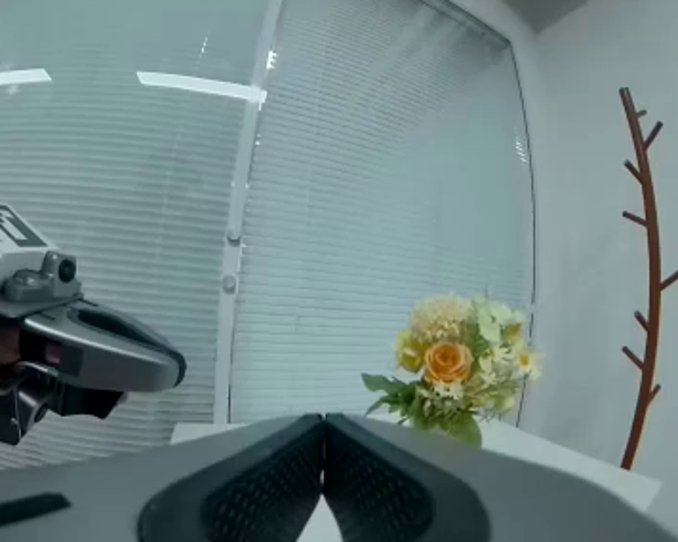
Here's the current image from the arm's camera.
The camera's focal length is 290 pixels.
The blinds at [279, 181] — depth? Give it in cm. Round it. Leave out the unit.
72
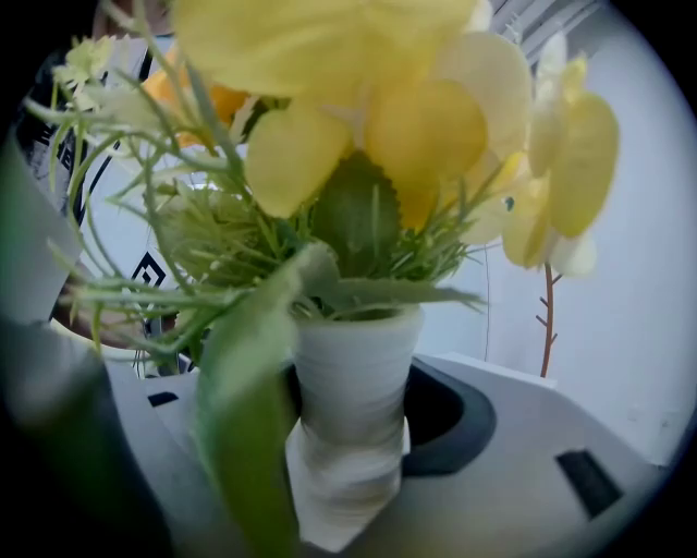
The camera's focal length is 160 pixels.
The spot at pixel [496, 284] — depth? Give it in cm. Round it. Leave out the unit.
104
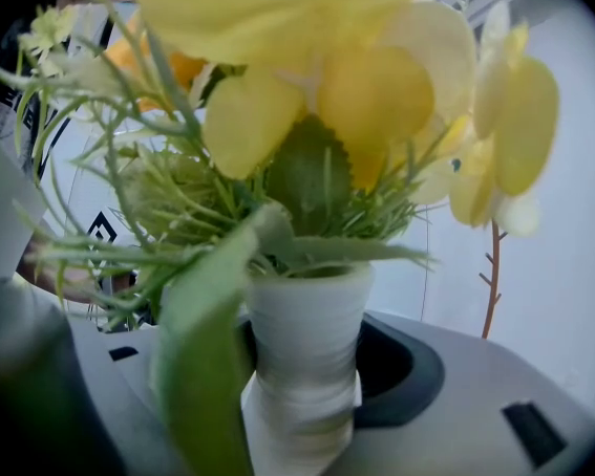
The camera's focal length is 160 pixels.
The spot at pixel [415, 275] — depth? Give it in cm. Round it. Leave out the unit.
94
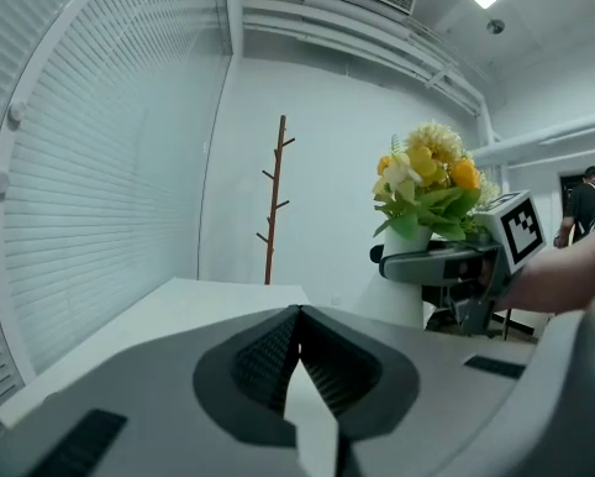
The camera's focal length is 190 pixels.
The wooden coat stand at [274, 197] — depth? Give it in cm. Round it. Leave out the unit.
107
